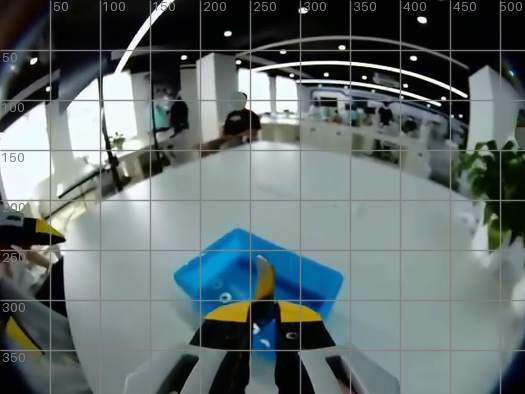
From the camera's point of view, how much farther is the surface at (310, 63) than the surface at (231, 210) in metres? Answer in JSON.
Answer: {"answer_m": 3.27}
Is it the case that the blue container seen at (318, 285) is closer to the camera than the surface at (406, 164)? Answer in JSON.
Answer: {"answer": true}
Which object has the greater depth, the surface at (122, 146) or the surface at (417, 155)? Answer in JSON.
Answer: {"answer": "surface at (122, 146)"}
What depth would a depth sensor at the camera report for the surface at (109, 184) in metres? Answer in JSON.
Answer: {"answer_m": 1.60}
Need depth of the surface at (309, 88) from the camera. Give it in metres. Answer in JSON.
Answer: {"answer_m": 5.47}
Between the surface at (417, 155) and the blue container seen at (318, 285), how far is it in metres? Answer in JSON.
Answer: {"answer_m": 2.38}
